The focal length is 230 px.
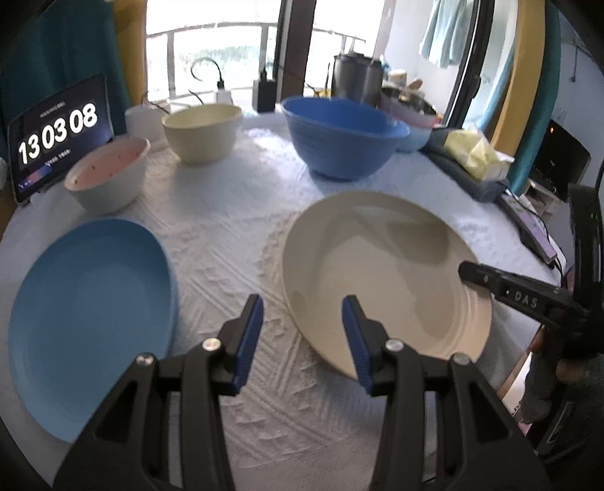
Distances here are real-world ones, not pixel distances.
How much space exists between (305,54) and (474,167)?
18.41 inches

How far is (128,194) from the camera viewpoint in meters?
0.200

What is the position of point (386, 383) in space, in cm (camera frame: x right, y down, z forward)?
(2.9, 4.6, 6.3)

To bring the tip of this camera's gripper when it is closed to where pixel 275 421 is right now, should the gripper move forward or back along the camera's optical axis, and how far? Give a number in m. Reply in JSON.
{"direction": "back", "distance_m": 0.019}

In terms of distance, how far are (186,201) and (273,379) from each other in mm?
204

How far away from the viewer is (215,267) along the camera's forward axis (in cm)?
18.4

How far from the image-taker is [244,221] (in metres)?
0.224

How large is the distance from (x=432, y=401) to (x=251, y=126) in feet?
1.523

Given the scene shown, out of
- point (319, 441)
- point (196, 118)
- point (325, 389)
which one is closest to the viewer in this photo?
point (319, 441)

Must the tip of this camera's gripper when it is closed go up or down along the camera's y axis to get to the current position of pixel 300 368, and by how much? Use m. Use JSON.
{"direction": "down", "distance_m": 0.048}

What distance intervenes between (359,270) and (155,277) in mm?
167

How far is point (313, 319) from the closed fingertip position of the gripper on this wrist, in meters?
0.025

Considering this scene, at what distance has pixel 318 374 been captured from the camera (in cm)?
13.7

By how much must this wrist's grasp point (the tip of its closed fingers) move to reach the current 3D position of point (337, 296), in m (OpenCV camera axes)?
(0.029, 0.006, 0.043)

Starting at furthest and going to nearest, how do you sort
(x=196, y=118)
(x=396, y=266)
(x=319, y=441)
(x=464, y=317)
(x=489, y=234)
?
(x=196, y=118), (x=489, y=234), (x=396, y=266), (x=464, y=317), (x=319, y=441)

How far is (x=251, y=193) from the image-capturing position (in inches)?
10.03

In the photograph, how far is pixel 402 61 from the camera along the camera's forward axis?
1.656 metres

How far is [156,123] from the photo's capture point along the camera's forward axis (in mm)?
308

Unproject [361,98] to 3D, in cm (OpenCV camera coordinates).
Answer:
(9.8, -23.6, 31.4)

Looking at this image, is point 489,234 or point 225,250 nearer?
point 225,250

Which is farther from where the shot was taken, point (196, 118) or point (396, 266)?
point (196, 118)

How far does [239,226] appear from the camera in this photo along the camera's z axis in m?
0.219

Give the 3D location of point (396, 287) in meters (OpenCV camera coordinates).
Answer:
(0.082, 0.037, 0.185)

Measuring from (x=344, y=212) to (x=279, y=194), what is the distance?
0.274 feet

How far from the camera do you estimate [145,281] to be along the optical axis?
153 mm

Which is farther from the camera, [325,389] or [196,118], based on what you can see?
[196,118]

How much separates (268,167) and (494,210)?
0.393 meters
